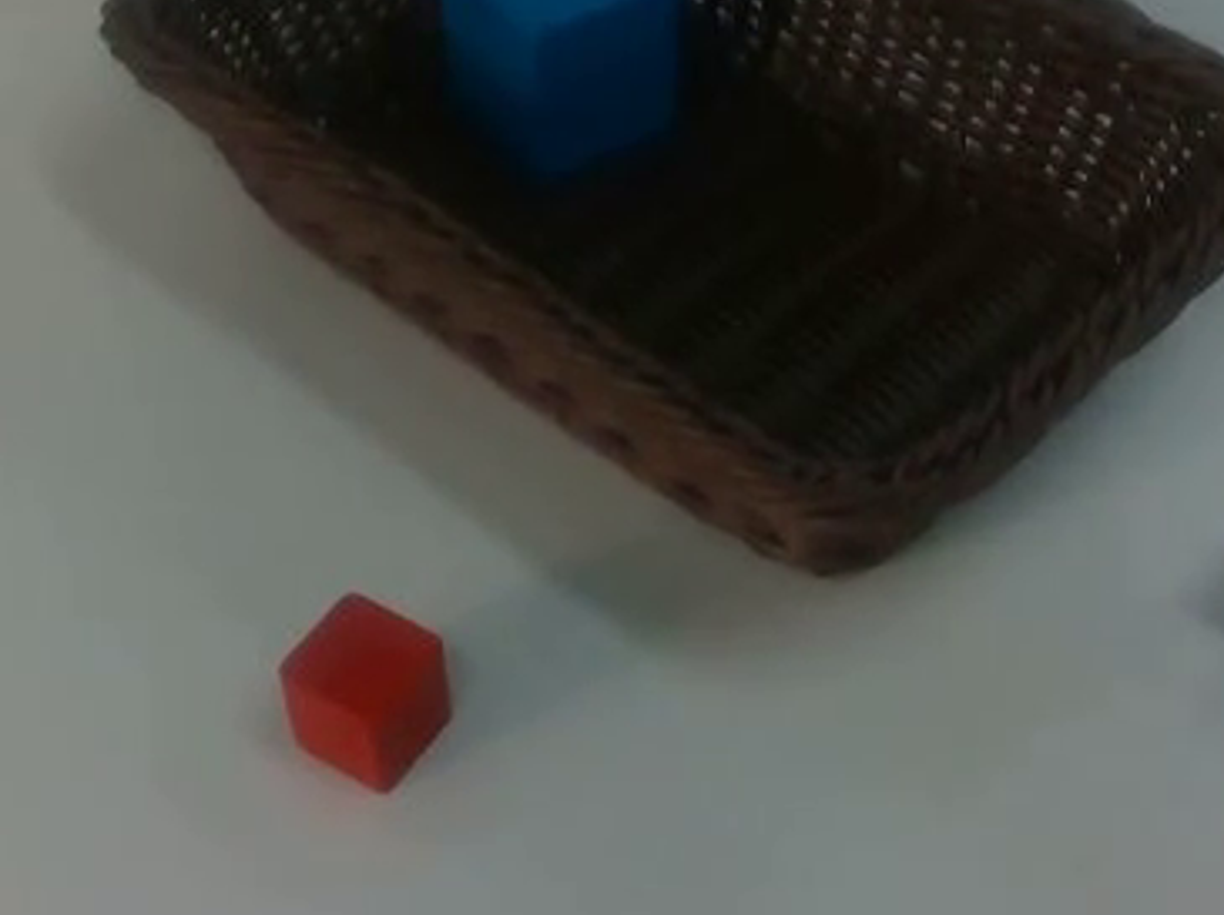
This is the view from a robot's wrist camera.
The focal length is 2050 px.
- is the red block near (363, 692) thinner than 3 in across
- yes
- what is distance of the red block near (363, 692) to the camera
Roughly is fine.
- about 46 cm
